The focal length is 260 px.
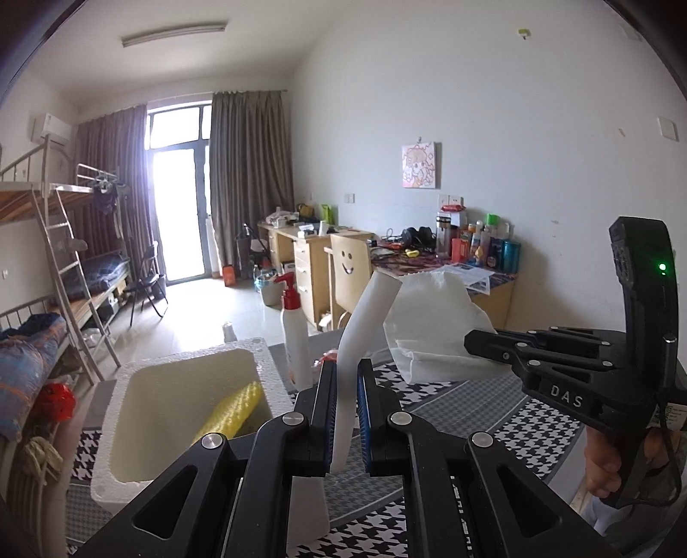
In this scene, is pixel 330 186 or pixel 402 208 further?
pixel 330 186

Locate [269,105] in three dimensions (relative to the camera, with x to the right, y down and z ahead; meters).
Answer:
(-1.064, -2.733, 2.888)

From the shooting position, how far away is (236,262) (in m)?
3.304

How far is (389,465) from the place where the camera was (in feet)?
0.211

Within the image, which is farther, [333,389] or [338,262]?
[338,262]

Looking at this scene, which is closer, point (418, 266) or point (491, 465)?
point (491, 465)

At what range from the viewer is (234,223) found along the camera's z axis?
10.631 ft

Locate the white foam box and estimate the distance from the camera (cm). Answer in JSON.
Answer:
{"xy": [129, 377], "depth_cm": 18.5}

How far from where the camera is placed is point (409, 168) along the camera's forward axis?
151.9 centimetres

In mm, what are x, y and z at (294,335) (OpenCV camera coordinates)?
(-74, 54, 379)

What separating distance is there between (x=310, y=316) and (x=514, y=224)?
163.9 centimetres

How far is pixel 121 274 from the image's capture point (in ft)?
7.520

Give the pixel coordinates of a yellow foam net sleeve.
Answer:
(232, 412)

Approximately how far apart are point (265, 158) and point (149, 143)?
1772 millimetres

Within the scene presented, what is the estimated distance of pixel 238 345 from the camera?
0.843ft

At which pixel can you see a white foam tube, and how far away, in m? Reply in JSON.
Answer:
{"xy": [360, 326], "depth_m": 0.117}

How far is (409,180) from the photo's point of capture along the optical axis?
5.057ft

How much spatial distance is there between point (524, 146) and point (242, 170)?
3.306m

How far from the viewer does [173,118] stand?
2.431 m

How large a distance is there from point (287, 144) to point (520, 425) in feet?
12.827

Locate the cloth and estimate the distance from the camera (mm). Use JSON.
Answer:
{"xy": [433, 326], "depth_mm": 182}
